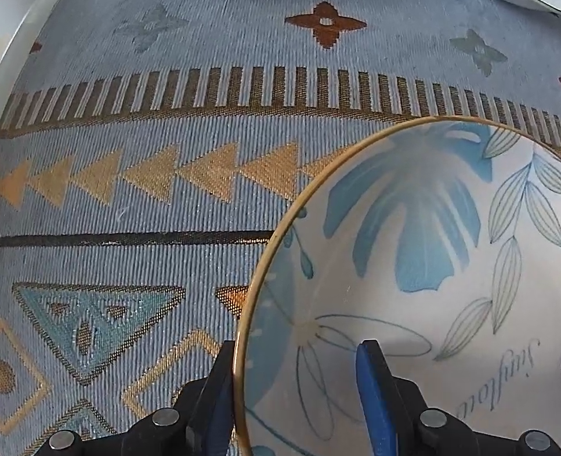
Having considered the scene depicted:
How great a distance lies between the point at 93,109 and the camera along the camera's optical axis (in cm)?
15.3

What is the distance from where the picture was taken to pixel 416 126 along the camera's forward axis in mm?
120

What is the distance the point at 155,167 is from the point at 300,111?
0.07 m

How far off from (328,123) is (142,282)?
105 millimetres

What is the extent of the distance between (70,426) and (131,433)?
81mm

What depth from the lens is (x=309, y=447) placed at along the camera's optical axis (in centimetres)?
9.8

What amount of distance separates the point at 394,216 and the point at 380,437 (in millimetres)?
80

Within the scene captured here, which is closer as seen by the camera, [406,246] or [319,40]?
[406,246]

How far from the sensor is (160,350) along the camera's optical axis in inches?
4.94

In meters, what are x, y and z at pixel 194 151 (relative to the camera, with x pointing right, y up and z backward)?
(-0.037, 0.033, -0.149)

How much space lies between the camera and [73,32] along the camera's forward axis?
0.17 meters

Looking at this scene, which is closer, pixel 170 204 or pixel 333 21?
pixel 170 204

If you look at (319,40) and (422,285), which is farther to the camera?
(319,40)

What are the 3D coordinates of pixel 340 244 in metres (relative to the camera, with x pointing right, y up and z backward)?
(0.020, -0.006, -0.121)

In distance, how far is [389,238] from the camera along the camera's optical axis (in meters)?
0.13

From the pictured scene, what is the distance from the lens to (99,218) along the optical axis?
138 mm

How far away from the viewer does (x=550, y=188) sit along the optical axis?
129 millimetres

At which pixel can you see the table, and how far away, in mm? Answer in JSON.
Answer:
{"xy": [186, 133], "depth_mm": 151}
